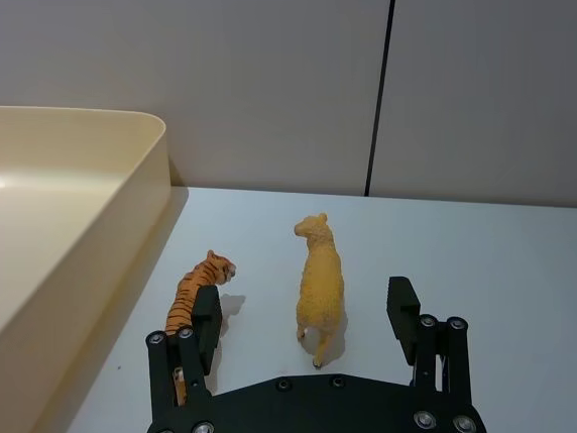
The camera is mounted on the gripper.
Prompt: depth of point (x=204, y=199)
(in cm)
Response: The camera is 41.1 centimeters from point (x=204, y=199).

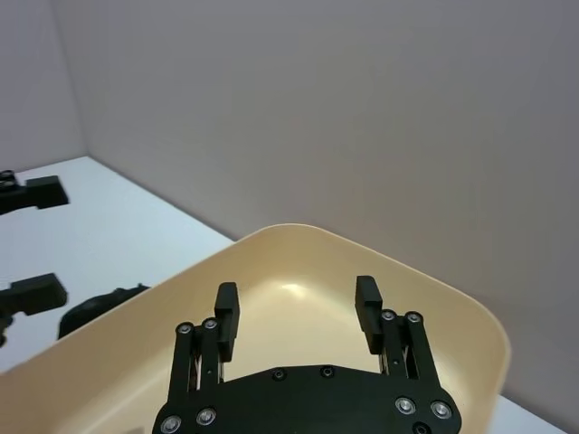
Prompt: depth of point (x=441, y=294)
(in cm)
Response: The camera is 30.2 centimeters from point (x=441, y=294).

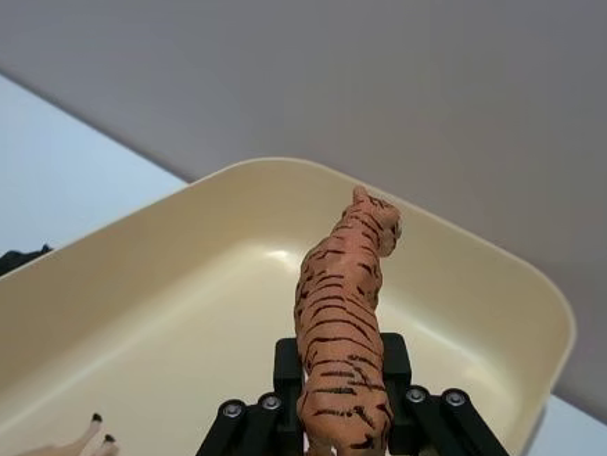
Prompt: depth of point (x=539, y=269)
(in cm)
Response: The camera is 30.8 centimeters from point (x=539, y=269).

